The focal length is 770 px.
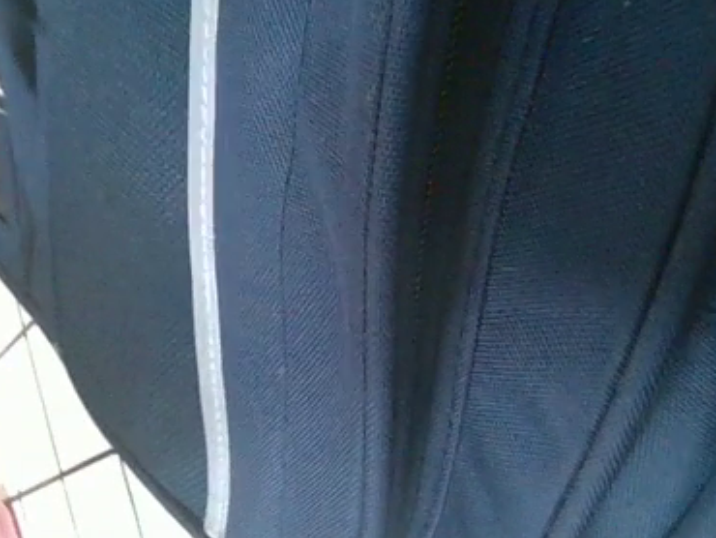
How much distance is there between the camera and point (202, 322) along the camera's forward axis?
0.566 feet

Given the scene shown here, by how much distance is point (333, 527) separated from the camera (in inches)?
6.49

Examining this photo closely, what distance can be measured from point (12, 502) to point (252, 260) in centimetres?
52.8

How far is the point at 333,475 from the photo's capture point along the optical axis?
0.521 ft

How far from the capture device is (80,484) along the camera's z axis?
476 mm

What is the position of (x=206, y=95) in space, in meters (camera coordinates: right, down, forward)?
(-0.028, -0.032, 0.147)

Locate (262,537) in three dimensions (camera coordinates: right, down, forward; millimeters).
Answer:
(-23, 66, 185)

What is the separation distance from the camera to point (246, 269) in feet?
0.511

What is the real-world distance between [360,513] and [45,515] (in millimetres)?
451

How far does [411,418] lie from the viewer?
0.146 m

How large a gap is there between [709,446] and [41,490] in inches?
20.11

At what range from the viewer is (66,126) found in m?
0.209

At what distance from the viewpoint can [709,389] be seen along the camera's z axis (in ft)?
0.384

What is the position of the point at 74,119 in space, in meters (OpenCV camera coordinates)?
(-0.073, -0.039, 0.203)

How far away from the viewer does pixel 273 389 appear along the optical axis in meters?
0.162

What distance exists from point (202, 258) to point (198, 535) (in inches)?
3.46
